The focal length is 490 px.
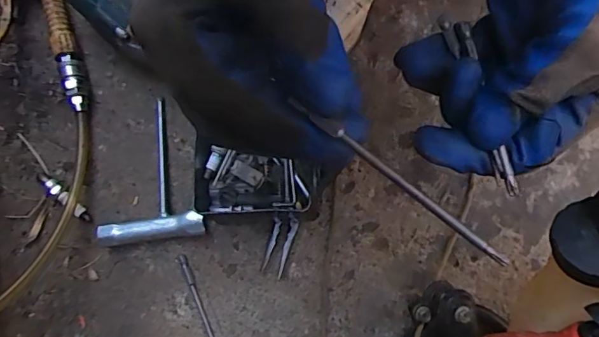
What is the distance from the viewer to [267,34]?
0.604 ft

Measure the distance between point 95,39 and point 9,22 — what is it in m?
0.078

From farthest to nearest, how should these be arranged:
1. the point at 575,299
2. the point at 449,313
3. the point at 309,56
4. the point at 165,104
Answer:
the point at 165,104, the point at 449,313, the point at 575,299, the point at 309,56

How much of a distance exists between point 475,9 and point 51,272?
0.483 m

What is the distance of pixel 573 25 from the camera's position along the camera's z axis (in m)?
0.211

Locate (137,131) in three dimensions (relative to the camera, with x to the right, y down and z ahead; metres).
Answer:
(-0.155, -0.035, 0.463)

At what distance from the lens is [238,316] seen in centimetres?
41.3

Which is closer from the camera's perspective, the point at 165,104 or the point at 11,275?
the point at 11,275

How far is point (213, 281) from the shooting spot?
42.1 centimetres

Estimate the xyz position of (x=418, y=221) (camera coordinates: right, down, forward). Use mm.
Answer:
(110, 49, 449)

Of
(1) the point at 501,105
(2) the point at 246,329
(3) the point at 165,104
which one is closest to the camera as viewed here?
(1) the point at 501,105

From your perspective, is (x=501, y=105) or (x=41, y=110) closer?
(x=501, y=105)

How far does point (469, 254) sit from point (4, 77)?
1.573 feet

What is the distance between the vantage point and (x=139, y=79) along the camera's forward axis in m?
0.475

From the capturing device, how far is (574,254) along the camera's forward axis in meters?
0.262

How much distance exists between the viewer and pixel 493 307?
0.432m

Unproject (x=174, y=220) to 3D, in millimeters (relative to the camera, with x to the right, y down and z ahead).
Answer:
(-105, 44, 410)

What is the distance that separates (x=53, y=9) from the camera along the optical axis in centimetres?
46.8

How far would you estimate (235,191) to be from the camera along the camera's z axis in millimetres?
412

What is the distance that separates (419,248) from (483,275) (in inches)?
2.42

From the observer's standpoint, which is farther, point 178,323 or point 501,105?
point 178,323

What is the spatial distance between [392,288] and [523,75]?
25.6 cm

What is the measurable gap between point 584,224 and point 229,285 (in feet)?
0.902
